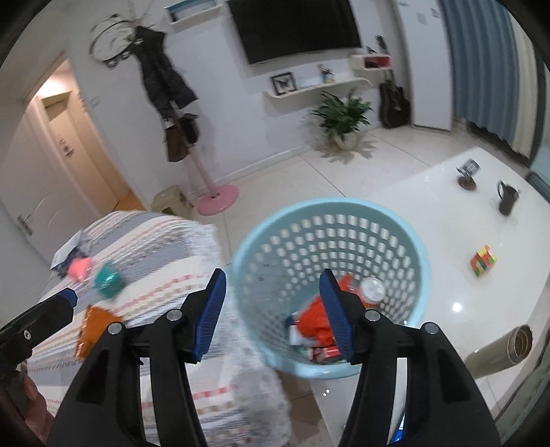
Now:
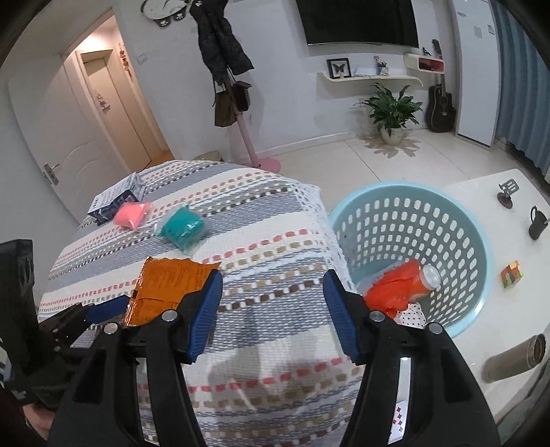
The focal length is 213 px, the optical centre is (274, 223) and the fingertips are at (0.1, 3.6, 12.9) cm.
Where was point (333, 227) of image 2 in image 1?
[242, 261]
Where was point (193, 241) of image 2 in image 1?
[113, 291]
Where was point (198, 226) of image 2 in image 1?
[114, 278]
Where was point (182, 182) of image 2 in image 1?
[115, 235]
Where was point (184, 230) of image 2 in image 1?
[105, 283]
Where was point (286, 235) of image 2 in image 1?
[174, 282]
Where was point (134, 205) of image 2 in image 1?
[80, 260]
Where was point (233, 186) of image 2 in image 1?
[145, 238]
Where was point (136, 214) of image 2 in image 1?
[82, 269]
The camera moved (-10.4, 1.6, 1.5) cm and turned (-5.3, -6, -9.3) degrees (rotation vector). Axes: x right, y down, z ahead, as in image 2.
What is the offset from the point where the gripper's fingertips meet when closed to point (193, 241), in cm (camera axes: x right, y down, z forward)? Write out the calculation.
Match in image 1: (113, 291)
Lens distortion: too large to triangulate
Estimated depth ≈ 21.0 cm
Right of the camera ≈ -8.5 cm
Down from the camera ≈ 1.9 cm
From the fingertips = (right, down, depth) - fingertips = (-8.5, 1.9, 21.0) - (0.1, 3.6, 12.9) = (-8.6, -1.7, 8.1) cm
Would closing now pinch that exact spot? no
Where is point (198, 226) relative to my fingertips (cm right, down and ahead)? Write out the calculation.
Match in image 1: (114, 278)
Lens distortion: too large to triangulate
Estimated depth ≈ 20.9 cm
Right of the camera ≈ -7.8 cm
Down from the camera ≈ 0.3 cm
From the fingertips = (right, down, depth) - fingertips = (-7.8, 0.3, 20.9) - (0.1, 3.6, 12.9) = (-7.9, -3.3, 8.0) cm
Would closing now pinch that exact spot? no
